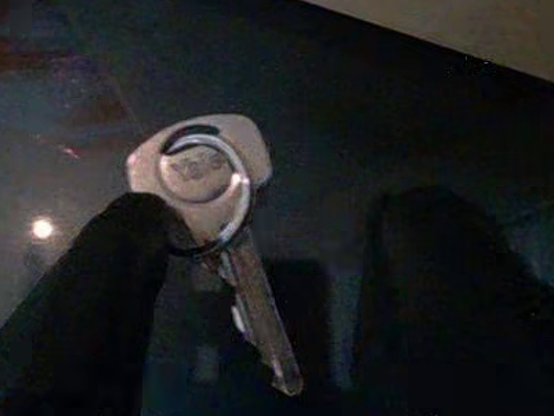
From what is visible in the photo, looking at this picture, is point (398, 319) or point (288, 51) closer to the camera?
point (398, 319)

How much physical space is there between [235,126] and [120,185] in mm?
30

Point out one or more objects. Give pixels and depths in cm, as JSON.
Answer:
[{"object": "lone key", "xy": [210, 195], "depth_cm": 10.2}]

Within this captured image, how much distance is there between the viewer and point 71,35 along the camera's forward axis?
123 millimetres

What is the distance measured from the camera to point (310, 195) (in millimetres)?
117

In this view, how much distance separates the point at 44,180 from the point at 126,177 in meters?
0.02

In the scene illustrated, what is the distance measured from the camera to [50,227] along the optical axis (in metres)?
0.12

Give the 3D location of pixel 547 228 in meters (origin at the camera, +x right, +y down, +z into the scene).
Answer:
(0.055, 0.004, 0.118)

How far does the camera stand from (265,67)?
121 millimetres

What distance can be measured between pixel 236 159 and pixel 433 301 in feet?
0.14

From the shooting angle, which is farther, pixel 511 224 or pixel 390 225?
pixel 511 224

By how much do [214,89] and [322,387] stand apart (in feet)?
0.21

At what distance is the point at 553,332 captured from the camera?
6.7 centimetres

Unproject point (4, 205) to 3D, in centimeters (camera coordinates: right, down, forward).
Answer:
(-5.9, 0.0, 11.6)

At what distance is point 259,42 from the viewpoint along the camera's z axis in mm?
122

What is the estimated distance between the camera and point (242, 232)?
0.344ft

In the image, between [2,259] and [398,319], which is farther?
[2,259]

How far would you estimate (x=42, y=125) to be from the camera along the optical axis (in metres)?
0.12
